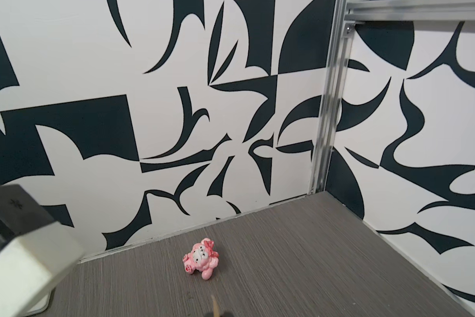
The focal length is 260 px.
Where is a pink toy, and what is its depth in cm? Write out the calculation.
Location: (200, 259)
Opposite edges: (191, 251), (216, 266)
Span in the image = √((216 − 191)² + (266 − 251)²) = 29 px
Real span ≈ 5.5 cm
Depth = focal length × real span ÷ span in the image = 260 × 5.5 ÷ 29 = 49.3 cm
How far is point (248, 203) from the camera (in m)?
0.729
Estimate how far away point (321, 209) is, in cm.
64.9
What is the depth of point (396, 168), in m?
0.539
